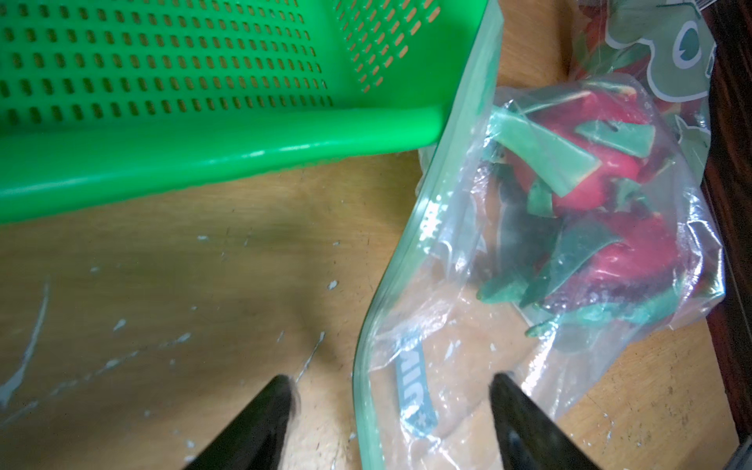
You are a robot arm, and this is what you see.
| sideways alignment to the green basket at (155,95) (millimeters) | 119 left |
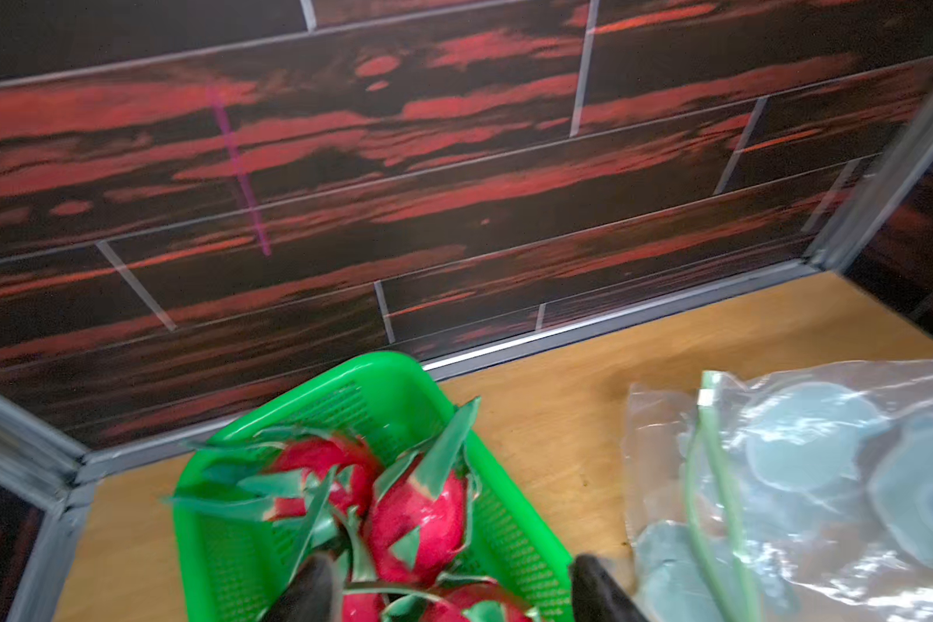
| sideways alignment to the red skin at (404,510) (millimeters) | 33 left |
